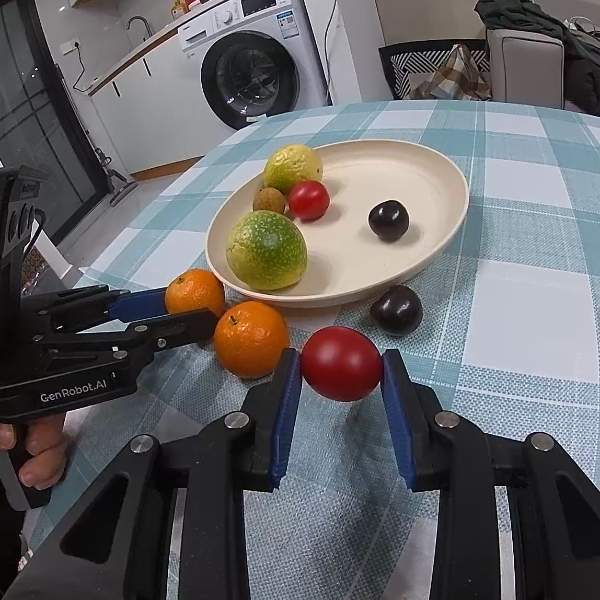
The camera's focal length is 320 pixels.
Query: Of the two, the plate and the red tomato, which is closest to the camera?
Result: The red tomato.
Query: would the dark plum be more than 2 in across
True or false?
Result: False.
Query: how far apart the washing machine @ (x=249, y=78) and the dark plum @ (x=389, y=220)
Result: 59.2 in.
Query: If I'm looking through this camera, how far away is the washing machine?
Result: 50.1 in.
